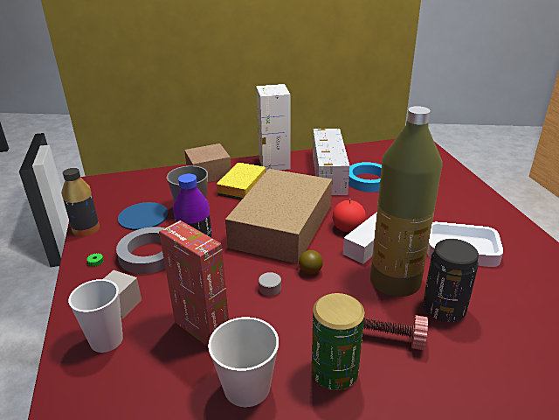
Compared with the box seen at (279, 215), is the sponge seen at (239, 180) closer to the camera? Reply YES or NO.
NO
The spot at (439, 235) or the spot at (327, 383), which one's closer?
spot at (327, 383)
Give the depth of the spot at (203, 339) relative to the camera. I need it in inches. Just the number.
29.5
